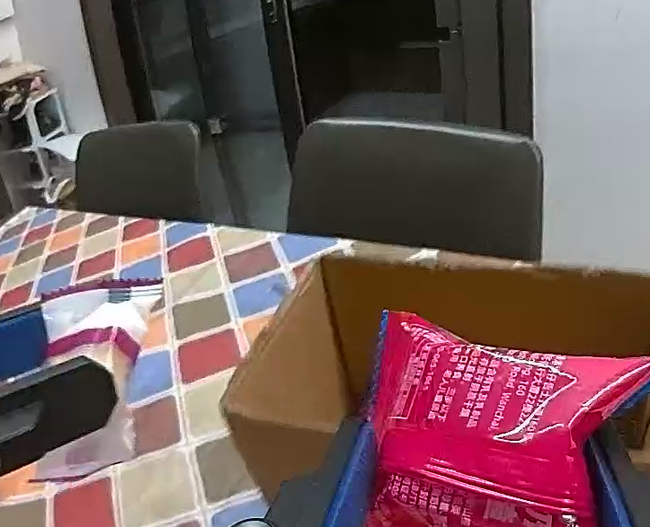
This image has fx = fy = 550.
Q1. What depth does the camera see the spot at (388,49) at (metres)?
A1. It's about 3.240 metres away.

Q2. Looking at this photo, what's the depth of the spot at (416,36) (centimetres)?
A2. Roughly 312.9 centimetres from the viewpoint.

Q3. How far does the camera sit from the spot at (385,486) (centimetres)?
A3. Roughly 10.4 centimetres from the viewpoint.

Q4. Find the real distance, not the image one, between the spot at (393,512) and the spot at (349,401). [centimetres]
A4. ~32.4 centimetres

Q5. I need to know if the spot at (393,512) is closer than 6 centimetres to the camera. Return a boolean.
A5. False

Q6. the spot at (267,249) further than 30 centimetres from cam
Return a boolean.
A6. True

